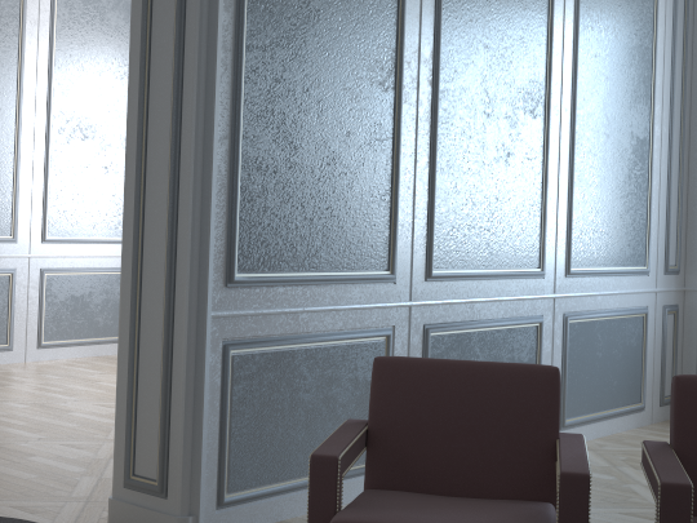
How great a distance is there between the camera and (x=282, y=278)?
11.7 ft

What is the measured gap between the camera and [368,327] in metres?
3.93

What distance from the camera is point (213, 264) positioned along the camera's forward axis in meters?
3.36

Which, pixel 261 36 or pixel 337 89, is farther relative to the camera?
pixel 337 89

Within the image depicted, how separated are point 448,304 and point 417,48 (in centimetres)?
95

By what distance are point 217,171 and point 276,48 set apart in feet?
1.49

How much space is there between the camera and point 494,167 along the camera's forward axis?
4.49 metres

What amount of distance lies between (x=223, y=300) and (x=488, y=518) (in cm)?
131

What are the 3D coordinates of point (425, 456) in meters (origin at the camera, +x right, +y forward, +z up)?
(0.18, 2.69, -0.45)

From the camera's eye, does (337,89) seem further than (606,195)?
No

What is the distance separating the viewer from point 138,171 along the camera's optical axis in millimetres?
3432

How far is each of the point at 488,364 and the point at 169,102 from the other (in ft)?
4.23

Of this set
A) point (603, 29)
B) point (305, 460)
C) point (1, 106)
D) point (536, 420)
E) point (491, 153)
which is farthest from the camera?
point (1, 106)

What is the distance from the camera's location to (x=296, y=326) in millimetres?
3645

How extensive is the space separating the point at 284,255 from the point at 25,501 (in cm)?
118

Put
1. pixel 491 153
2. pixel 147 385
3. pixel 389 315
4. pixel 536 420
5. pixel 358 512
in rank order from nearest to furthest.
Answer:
pixel 358 512
pixel 536 420
pixel 147 385
pixel 389 315
pixel 491 153

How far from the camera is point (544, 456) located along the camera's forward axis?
8.70ft

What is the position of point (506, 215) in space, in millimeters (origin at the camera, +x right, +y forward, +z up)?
(633, 4570, 187)

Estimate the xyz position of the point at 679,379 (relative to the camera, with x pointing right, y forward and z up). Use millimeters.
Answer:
(754, 2610, -267)

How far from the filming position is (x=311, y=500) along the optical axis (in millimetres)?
2385

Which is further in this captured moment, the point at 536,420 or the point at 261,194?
the point at 261,194

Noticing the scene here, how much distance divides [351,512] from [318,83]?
67.6 inches

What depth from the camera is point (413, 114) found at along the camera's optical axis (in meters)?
4.06
